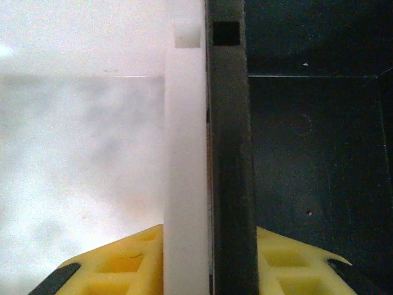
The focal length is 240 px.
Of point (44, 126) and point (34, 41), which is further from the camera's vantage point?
point (44, 126)

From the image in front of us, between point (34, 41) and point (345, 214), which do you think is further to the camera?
point (345, 214)

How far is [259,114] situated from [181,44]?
0.289 ft

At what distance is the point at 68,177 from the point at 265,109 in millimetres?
117

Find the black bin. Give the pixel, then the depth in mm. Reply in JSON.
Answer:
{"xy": [228, 154], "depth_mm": 54}

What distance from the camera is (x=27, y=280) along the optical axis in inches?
4.84

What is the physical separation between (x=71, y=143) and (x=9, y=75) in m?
0.055

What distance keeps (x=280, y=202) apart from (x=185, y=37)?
10.4 centimetres

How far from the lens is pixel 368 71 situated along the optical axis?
0.139 metres

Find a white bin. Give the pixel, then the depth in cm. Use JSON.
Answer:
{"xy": [185, 154], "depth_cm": 5.6}

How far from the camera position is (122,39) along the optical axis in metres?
0.108

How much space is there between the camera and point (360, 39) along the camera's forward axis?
120 millimetres

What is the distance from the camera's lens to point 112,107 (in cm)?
13.7

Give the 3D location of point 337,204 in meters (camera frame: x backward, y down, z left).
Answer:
(-0.134, 0.032, -0.078)

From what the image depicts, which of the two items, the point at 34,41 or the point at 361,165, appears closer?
the point at 34,41

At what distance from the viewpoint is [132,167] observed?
13.3 cm

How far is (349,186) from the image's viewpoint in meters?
0.137

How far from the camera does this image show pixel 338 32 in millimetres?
117

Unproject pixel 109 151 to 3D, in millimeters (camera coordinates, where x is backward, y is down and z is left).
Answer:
(-133, 2, 50)
